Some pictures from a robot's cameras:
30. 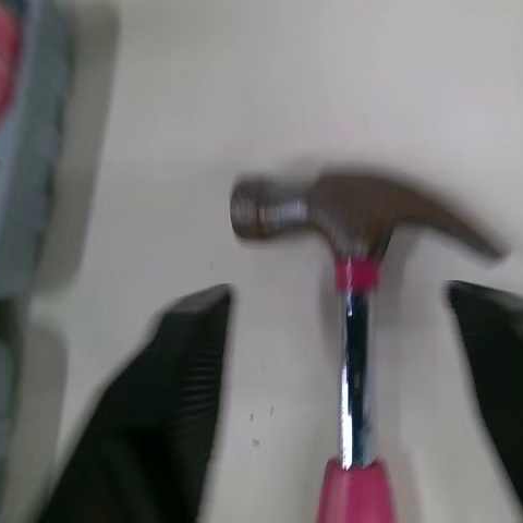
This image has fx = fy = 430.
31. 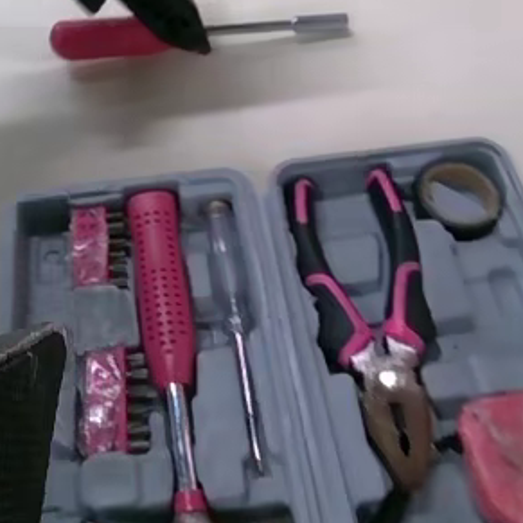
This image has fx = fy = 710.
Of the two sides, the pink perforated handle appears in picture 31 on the left.
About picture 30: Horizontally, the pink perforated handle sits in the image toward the right.
